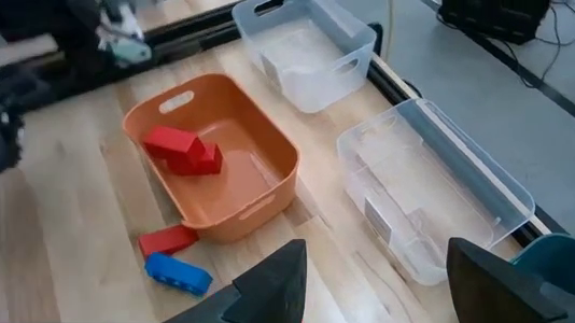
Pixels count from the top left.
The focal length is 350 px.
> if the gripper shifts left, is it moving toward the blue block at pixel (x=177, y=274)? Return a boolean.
true
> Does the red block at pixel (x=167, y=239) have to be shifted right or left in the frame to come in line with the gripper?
right
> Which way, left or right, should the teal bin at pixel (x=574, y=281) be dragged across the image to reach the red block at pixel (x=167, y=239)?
left
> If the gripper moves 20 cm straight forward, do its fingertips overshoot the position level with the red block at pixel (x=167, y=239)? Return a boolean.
false
